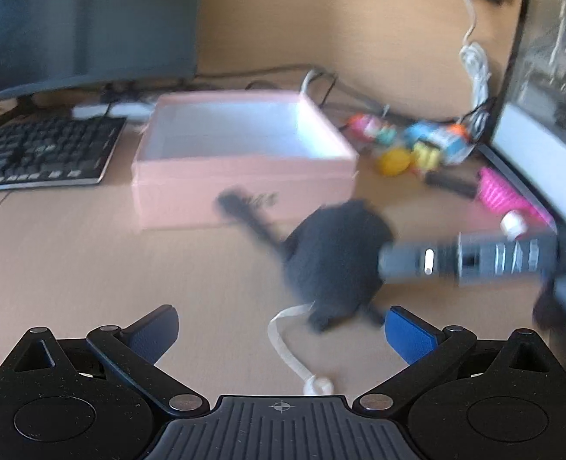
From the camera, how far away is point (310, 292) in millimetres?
200

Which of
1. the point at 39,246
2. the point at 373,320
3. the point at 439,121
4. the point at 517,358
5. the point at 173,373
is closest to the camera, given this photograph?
the point at 517,358

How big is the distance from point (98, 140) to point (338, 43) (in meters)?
0.402

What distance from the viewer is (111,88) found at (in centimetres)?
45.4

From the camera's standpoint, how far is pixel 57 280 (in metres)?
0.222

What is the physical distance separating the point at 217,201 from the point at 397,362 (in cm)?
19.5

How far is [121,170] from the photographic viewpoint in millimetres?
352

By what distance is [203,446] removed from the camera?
47 mm

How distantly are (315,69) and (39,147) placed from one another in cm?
41.4

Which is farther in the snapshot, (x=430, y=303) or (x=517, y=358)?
(x=430, y=303)

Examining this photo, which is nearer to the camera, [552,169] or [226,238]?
[226,238]

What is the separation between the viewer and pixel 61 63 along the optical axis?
13.43 inches

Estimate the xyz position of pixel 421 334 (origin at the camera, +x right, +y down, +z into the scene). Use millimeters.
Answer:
(49, 37, 103)

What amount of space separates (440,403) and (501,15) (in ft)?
2.229

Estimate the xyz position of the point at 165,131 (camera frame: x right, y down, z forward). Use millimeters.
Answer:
(-159, -134, 406)

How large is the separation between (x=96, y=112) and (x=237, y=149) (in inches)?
10.90

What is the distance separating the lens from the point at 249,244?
28.1 cm

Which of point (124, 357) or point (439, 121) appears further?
point (439, 121)

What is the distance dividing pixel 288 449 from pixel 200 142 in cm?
40.9

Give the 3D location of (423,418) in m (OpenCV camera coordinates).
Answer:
(0.028, 0.038, 0.053)

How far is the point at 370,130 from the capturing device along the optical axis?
41.4 centimetres

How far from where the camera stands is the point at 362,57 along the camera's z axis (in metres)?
0.489

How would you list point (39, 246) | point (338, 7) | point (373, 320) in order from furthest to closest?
1. point (338, 7)
2. point (39, 246)
3. point (373, 320)
